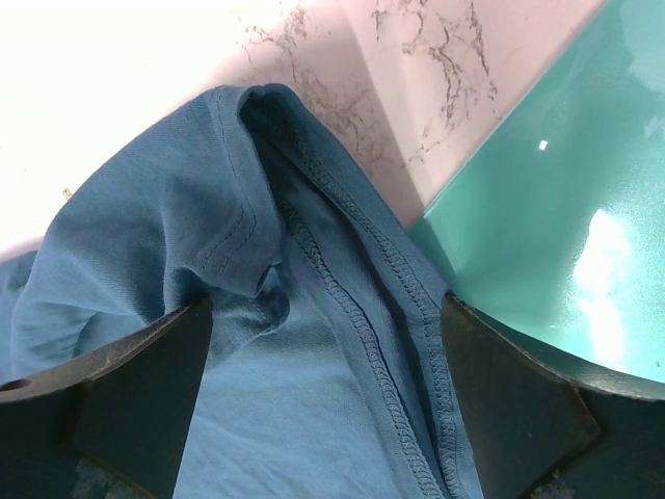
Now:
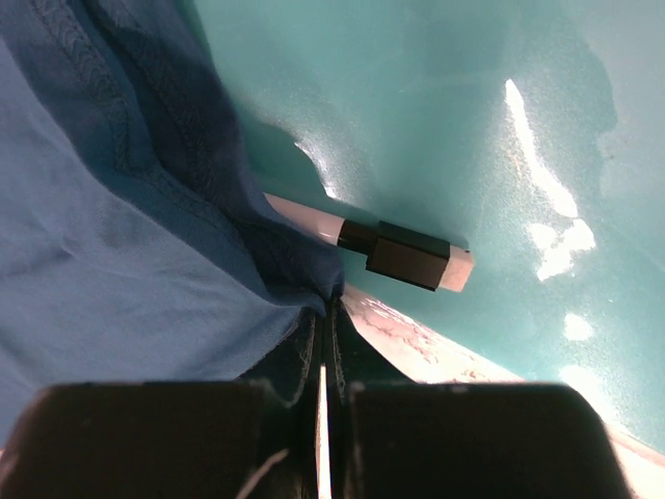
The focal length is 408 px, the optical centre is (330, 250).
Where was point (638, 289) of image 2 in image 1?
out of view
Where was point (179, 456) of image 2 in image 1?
on the gripper
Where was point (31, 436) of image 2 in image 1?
on the gripper
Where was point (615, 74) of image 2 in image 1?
out of view
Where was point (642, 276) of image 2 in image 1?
out of view
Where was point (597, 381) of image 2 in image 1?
out of view
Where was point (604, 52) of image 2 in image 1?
out of view
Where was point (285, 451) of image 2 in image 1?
on the gripper
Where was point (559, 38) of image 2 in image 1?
out of view
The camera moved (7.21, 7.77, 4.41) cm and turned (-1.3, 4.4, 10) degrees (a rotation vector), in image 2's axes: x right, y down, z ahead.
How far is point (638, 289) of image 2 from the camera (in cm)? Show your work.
Match in image 1: out of view, so can't triangulate
Estimated depth ≈ 12.0 cm
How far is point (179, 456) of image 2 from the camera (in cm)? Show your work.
Match in image 1: it moves with the camera, so can't triangulate
Estimated depth ≈ 3.1 cm
